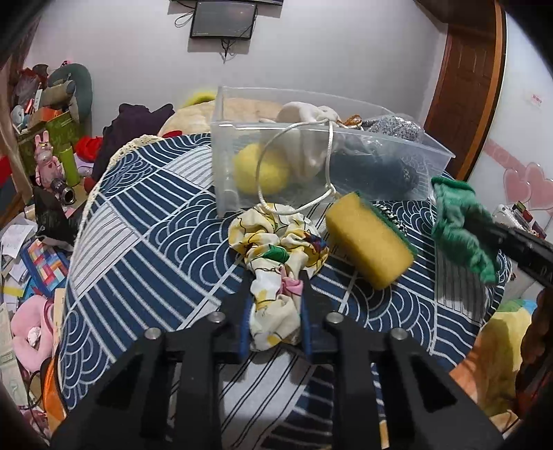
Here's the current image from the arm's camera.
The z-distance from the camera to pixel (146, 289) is 11.3 cm.
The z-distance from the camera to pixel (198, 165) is 21.6 cm.
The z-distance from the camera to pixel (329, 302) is 9.0 cm.
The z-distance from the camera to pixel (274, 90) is 23.5 cm.
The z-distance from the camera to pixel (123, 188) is 17.7 cm.
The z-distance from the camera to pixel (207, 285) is 12.3 cm.
